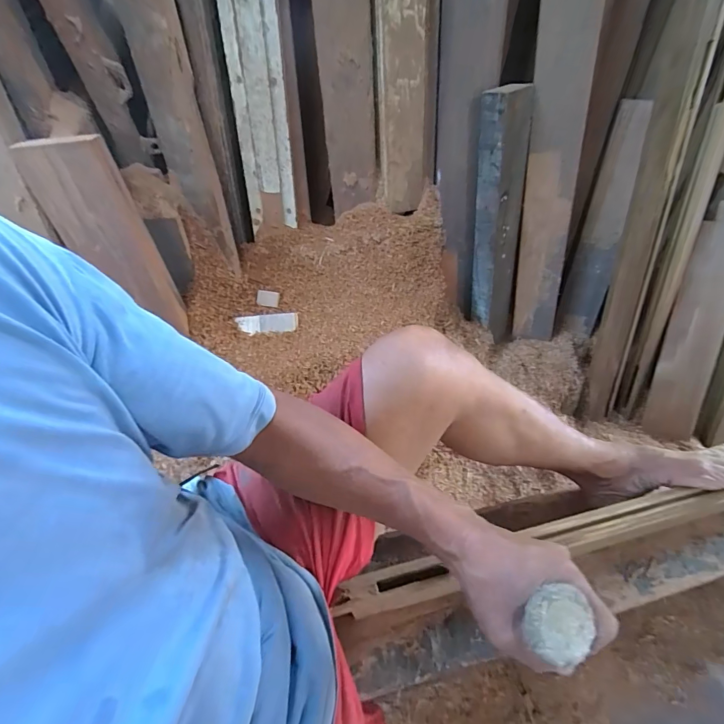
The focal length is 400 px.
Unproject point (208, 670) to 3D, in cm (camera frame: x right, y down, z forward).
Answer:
(-10.1, 20.5, 27.9)

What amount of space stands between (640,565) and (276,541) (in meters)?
0.522

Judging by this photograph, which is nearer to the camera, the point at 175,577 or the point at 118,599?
the point at 118,599

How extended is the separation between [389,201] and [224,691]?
917 millimetres

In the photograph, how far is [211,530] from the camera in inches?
13.58

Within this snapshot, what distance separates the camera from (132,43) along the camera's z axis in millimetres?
706

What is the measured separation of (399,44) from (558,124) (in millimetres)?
401

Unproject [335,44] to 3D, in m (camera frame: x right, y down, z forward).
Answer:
(-0.048, -0.620, 0.760)

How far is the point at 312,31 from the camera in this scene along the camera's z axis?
0.766m

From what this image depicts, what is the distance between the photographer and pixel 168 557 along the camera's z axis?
28.8cm

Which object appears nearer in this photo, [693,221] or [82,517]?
[82,517]

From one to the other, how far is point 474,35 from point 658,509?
101.8 cm

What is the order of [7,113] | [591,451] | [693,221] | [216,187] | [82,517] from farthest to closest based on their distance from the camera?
[693,221] > [216,187] > [7,113] > [591,451] > [82,517]

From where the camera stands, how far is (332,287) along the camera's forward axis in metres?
0.962

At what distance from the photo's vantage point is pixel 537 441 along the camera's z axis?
0.524 metres

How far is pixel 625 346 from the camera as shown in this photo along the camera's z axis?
1.031 metres

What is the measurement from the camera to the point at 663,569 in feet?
1.837

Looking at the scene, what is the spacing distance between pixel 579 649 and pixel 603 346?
1.009 meters

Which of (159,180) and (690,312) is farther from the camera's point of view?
(690,312)

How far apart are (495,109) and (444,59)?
0.298m

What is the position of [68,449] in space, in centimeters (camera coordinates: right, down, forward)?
(-14.7, 4.4, 21.4)

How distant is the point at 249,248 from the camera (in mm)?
951

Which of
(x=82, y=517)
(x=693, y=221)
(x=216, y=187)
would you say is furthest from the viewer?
(x=693, y=221)
